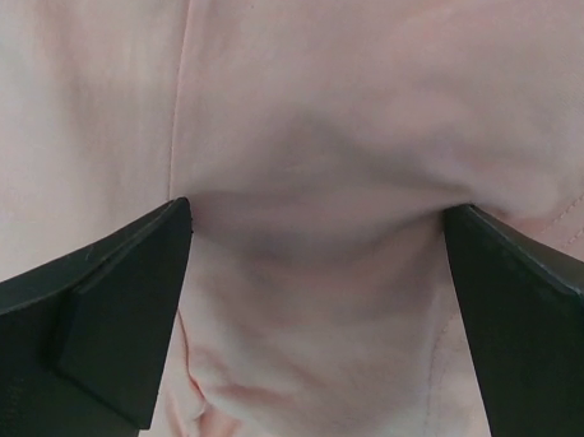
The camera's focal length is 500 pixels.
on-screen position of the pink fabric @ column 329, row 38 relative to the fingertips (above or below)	above
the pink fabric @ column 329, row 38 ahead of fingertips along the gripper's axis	26 mm
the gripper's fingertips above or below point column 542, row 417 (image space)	above
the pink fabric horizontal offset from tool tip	4 mm to the right
